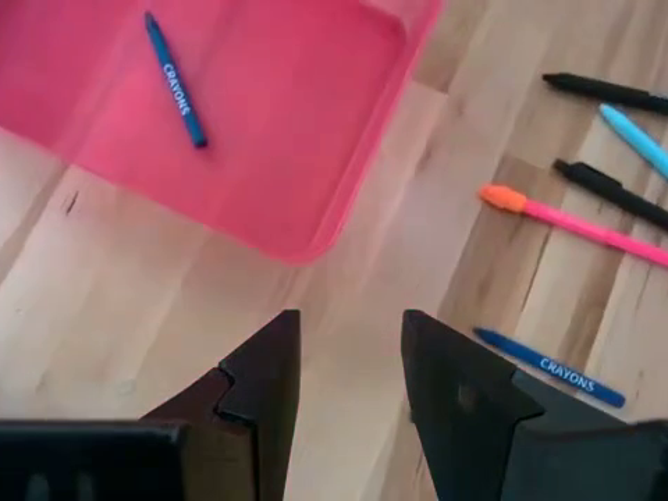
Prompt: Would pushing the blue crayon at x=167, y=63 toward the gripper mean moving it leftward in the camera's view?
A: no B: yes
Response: A: no

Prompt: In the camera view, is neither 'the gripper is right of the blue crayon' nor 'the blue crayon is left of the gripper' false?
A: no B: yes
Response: B: yes

